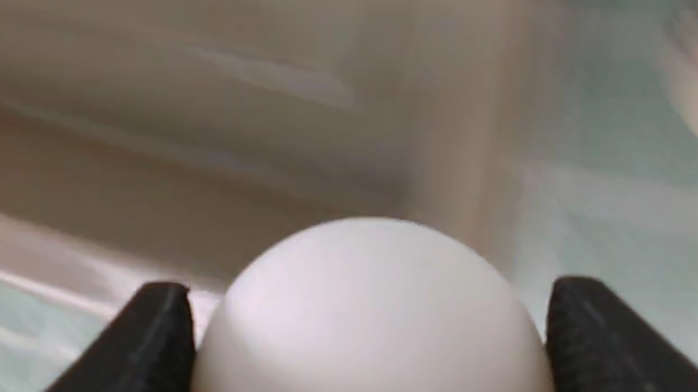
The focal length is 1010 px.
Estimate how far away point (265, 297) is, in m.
0.099
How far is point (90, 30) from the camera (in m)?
0.349
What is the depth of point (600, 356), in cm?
9.6
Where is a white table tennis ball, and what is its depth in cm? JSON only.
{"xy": [375, 373], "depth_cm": 9.1}
